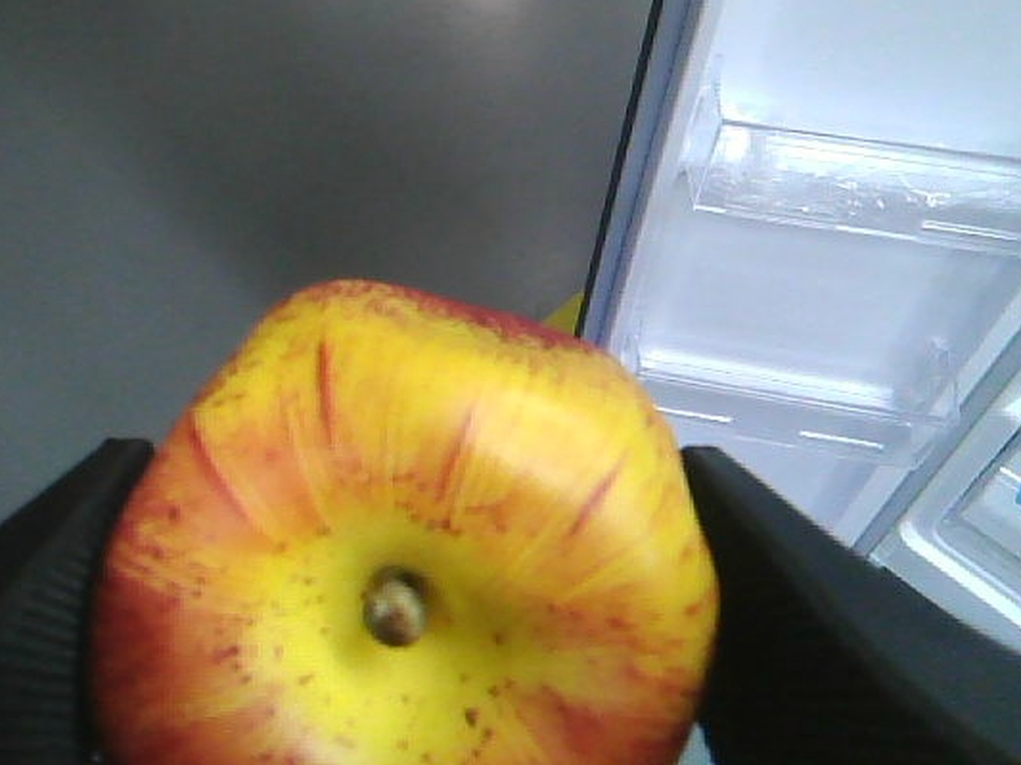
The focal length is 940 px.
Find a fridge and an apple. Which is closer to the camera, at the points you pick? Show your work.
Fridge: pixel (813, 275), depth ~ 80.8 cm
Apple: pixel (412, 543), depth ~ 9.6 cm
Compare the depths: 9.6 < 80.8
Answer: apple
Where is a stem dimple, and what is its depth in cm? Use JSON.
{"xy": [395, 602], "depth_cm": 9.6}
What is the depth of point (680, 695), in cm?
9.6
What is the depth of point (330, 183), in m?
1.727
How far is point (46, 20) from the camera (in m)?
2.072
